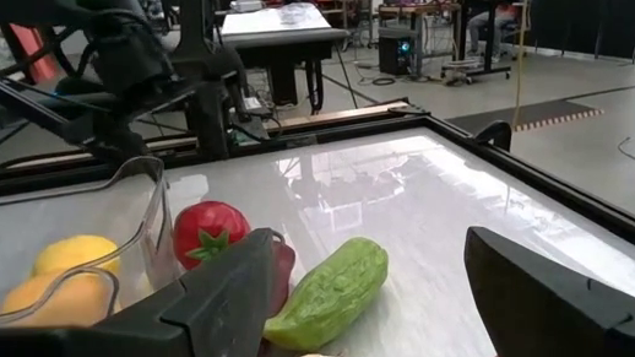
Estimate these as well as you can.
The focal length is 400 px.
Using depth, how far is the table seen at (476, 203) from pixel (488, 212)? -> 2.3 cm.
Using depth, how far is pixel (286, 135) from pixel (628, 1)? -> 524.1 cm.
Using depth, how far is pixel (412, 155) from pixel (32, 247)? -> 46.9 cm.
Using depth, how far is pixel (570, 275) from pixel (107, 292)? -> 20.0 cm.
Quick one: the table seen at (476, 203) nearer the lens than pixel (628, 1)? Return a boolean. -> True
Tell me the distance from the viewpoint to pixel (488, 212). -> 42.3 cm.
